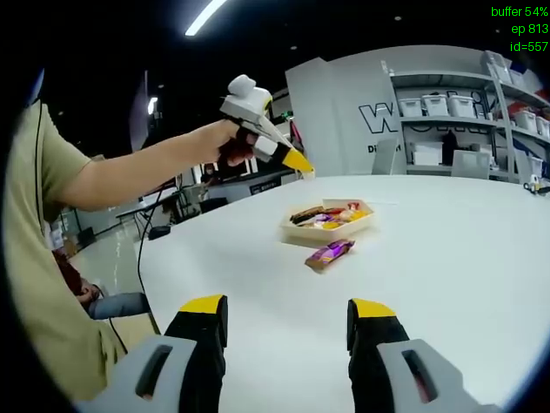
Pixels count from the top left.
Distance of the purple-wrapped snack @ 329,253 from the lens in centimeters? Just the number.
25.3
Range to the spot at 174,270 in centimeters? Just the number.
32.0
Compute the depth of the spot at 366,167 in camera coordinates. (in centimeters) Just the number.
245.5
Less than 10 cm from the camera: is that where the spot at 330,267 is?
no
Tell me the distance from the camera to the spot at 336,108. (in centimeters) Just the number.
241.0
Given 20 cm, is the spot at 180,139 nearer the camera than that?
no
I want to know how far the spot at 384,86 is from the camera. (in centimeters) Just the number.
187.4
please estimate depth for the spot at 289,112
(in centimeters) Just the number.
338.8
